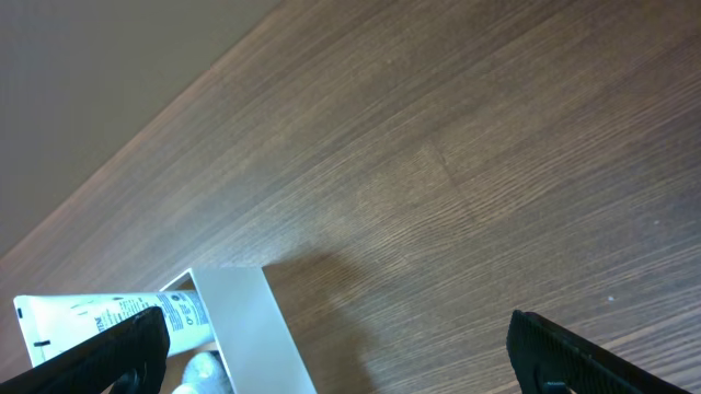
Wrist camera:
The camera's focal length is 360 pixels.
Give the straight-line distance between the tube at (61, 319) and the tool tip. 24.9cm
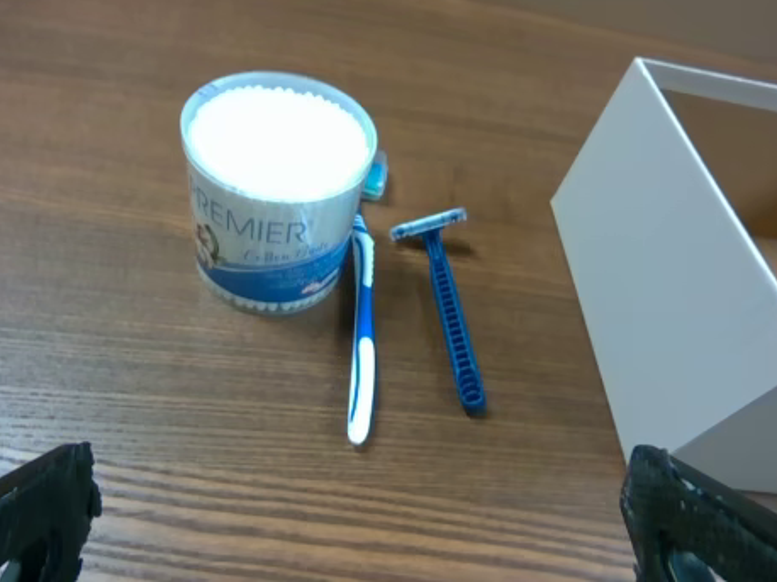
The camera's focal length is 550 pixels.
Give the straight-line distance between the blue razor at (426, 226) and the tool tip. 21.5cm
